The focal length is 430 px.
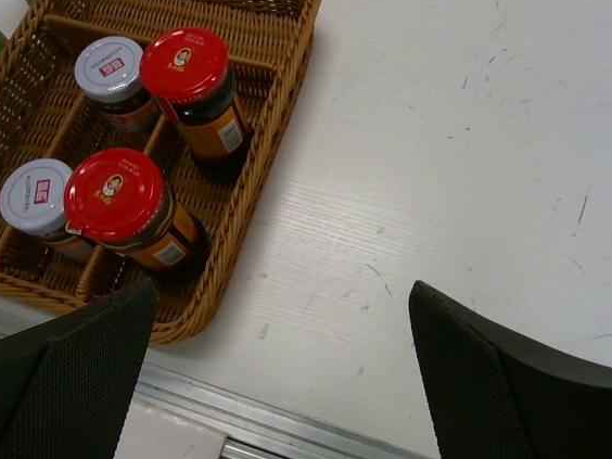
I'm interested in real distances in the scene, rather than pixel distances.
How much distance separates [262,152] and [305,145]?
81 mm

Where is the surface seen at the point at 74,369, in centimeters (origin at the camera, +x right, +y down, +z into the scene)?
(-5.4, 3.3, 9.6)

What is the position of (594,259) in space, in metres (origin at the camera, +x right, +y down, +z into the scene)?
(0.264, 0.028, 0.390)

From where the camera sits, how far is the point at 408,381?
363 millimetres

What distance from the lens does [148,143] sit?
1.252 ft

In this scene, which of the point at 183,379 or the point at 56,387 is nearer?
the point at 56,387

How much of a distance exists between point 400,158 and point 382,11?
0.623 feet

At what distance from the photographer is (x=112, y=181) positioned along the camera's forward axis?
275mm

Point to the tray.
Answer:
(280,106)

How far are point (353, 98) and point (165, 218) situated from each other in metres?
0.260

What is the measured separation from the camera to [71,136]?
0.404m

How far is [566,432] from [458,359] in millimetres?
42

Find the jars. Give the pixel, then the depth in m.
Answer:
(180,63), 0.306 m

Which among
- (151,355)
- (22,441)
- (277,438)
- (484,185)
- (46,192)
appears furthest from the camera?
(484,185)

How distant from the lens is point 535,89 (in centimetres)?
45.1

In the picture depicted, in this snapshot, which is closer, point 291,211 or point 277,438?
point 277,438

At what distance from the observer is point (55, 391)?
8.9 centimetres

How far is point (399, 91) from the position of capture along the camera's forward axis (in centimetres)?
45.7

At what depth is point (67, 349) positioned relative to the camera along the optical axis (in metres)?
0.094
